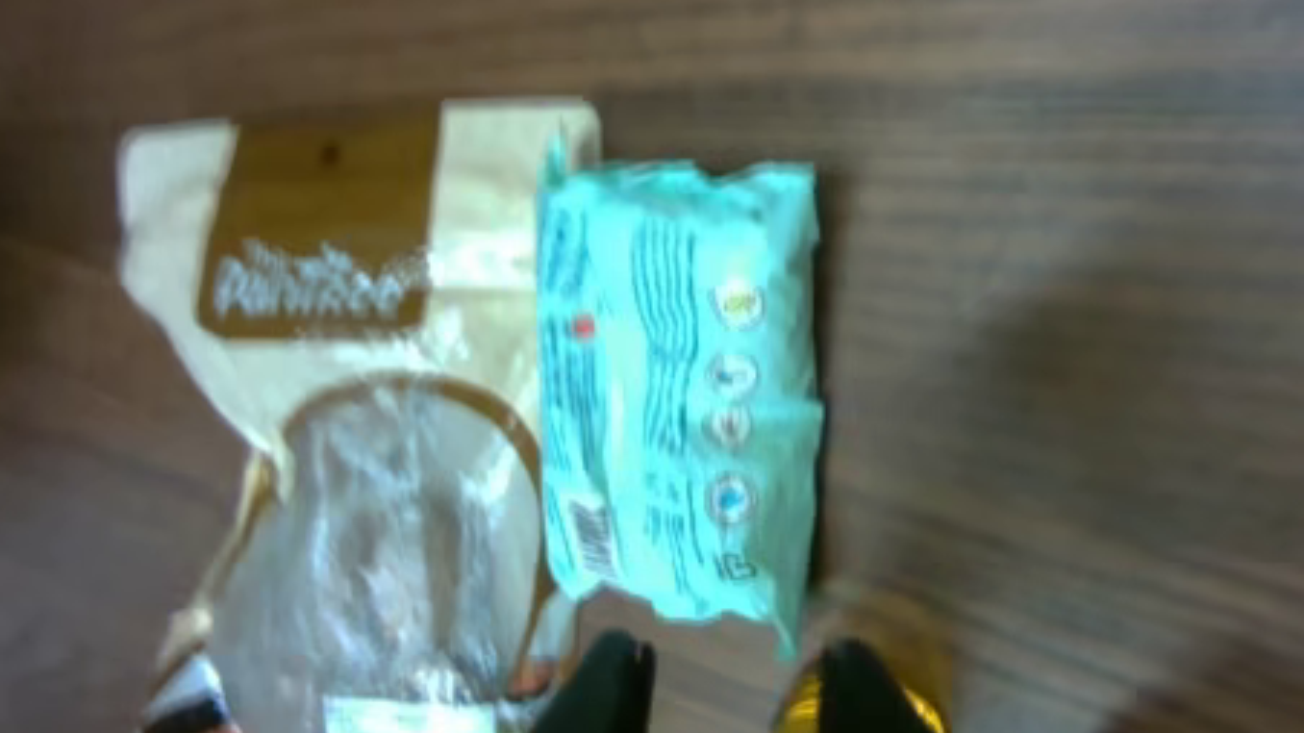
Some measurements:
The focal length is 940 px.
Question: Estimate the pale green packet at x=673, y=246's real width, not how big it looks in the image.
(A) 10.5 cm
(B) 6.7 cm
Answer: (B) 6.7 cm

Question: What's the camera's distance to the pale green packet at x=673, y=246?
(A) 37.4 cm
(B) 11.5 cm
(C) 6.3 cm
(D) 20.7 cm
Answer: (D) 20.7 cm

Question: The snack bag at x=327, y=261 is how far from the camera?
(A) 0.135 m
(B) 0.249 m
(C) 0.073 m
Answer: (B) 0.249 m

